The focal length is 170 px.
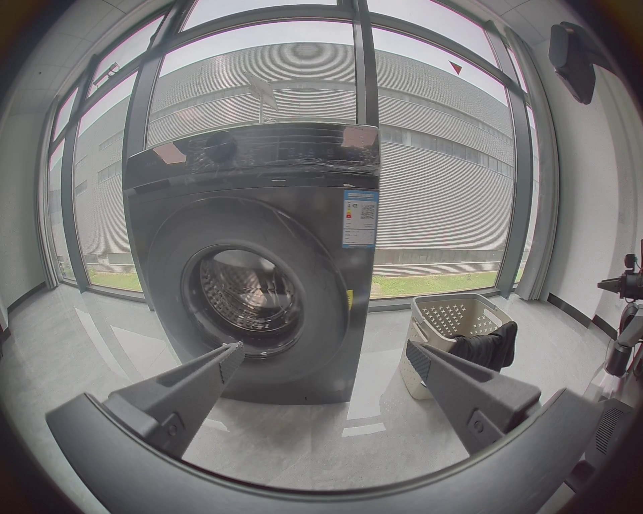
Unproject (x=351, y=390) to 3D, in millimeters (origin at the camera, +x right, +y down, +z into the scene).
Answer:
(103, 447, 492)

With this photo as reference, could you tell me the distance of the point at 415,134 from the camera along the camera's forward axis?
32.17 inches

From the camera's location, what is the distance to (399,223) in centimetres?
98.8

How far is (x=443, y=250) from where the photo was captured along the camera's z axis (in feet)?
3.519

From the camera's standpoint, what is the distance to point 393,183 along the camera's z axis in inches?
36.04

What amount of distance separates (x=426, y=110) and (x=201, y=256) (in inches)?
52.82

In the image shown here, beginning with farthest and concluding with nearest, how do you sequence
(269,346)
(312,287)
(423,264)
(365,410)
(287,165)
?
(423,264), (365,410), (269,346), (312,287), (287,165)

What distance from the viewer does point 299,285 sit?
329 mm

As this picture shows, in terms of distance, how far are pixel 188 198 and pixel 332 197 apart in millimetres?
282

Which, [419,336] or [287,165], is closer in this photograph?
[287,165]

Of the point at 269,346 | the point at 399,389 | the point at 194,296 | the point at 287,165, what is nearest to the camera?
the point at 287,165

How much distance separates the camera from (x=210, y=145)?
0.252m

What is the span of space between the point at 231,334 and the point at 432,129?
56.01 inches

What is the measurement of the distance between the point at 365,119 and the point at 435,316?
0.949 m

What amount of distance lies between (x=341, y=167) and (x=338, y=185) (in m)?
0.032

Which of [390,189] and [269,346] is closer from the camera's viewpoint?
[269,346]

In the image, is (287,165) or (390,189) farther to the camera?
(390,189)

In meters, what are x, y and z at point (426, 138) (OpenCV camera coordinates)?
(0.643, -0.722, 0.826)

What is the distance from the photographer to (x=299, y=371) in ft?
1.285

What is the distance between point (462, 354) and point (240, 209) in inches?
25.19

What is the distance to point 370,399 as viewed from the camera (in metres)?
0.536

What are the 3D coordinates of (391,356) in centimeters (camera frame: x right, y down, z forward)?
(34.2, 48.0, 73.6)

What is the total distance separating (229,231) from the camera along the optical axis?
0.285 meters
